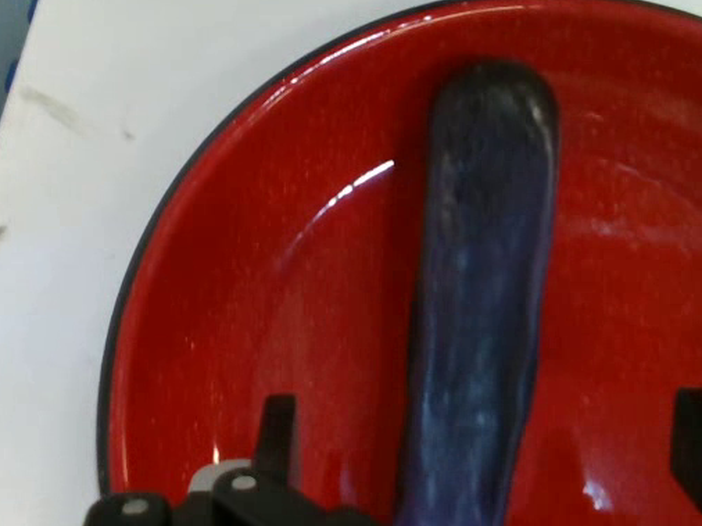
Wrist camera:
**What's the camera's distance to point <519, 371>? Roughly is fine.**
222 mm

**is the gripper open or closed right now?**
it's open, with its two fingers spread apart.

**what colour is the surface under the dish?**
it's white with a few smudges.

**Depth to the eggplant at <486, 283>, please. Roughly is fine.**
225 mm

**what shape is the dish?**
the dish is round.

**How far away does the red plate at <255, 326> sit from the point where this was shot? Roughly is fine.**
256 mm

